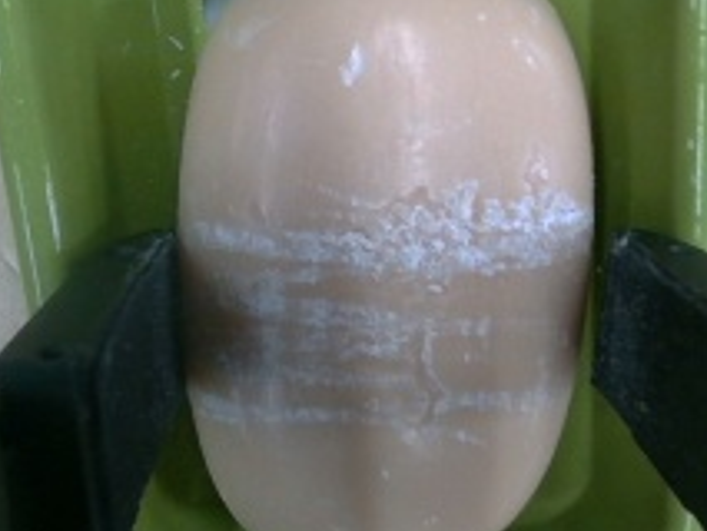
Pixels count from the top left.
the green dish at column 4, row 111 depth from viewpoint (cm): 8.5
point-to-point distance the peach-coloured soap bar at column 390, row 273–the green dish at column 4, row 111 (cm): 5.0
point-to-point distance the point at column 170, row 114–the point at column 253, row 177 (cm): 2.6
